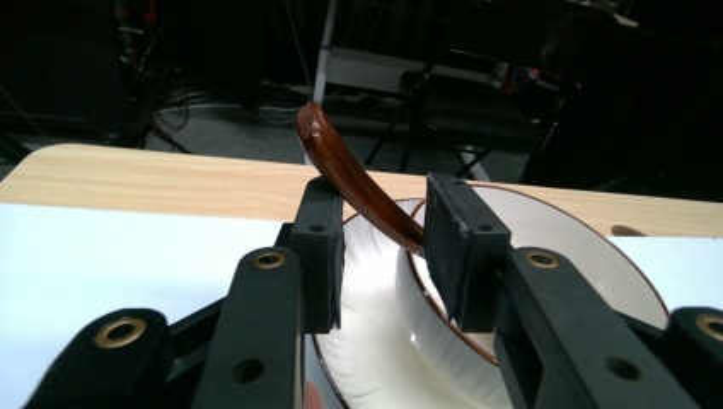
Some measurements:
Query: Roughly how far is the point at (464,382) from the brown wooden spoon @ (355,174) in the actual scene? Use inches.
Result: 3.6 inches.
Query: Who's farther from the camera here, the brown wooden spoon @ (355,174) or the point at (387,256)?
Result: The point at (387,256).
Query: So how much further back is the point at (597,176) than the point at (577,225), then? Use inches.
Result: 43.6 inches.
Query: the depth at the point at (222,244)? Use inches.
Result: 9.0 inches.
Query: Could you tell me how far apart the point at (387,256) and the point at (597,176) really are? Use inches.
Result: 53.5 inches.
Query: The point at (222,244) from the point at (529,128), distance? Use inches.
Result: 43.0 inches.
